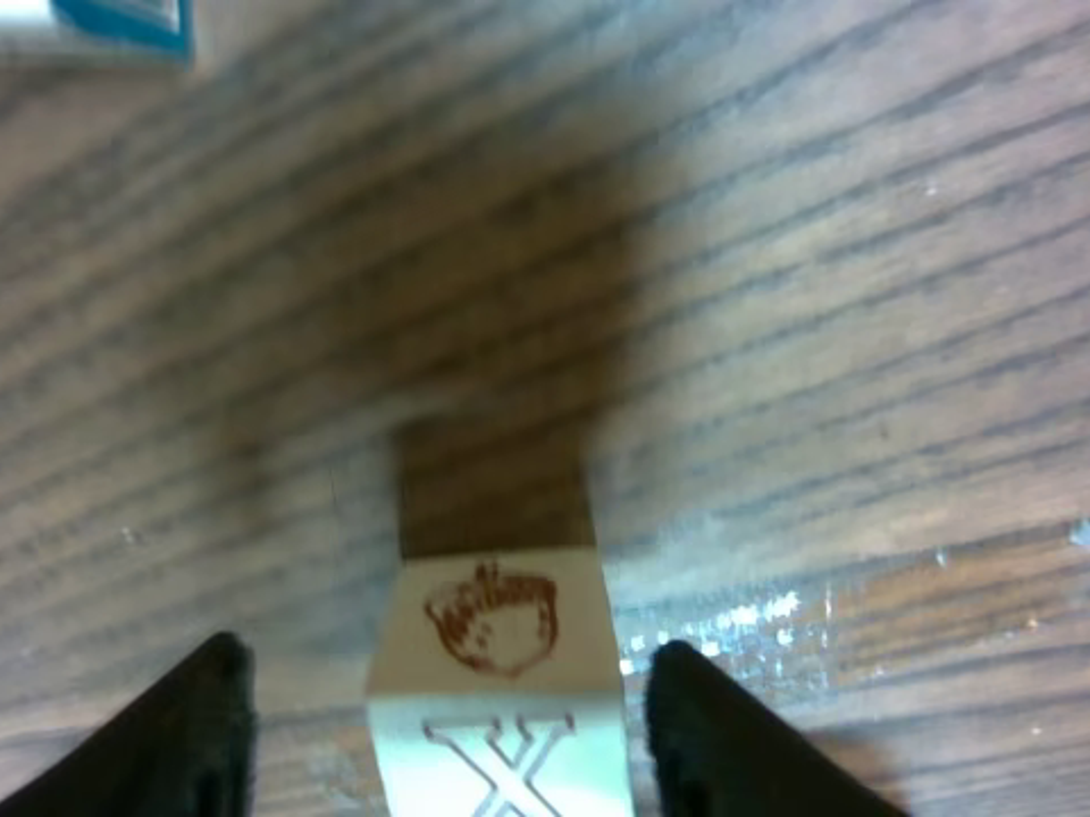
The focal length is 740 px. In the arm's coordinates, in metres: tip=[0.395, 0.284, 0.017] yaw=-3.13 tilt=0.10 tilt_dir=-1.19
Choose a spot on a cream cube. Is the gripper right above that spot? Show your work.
Cream cube: at (498, 713)
Where the gripper would land: (466, 675)
Offset right in the picture ≈ 0.004 m
Offset up in the picture ≈ 0.003 m
Picture right, in the arm's axes = (cos(yaw), sin(yaw)) = (cos(-3.13), sin(-3.13)) = (-1.000, -0.012)
Picture up, in the arm's axes = (-sin(yaw), cos(yaw)) = (0.012, -1.000)
Move = offset right × picture right + offset up × picture up = 0.004 × (-1.000, -0.012) + 0.003 × (0.012, -1.000) = (-0.004, -0.003) m
Goal = tip + move = (0.395, 0.284) + (-0.004, -0.003) = (0.391, 0.281) m
Distance to move = √((-0.004)² + (-0.003)²) = 0.005 m
Lined up (within 0.02 m)? 0.005 < 0.02, so yes
